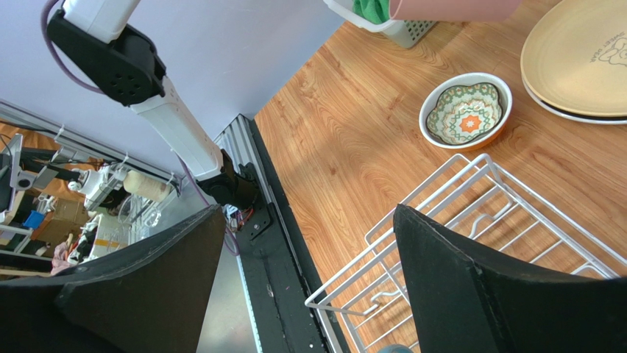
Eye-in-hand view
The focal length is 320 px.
The distance separating the bowl at (467, 110) from the fingertips is 0.403 meters.
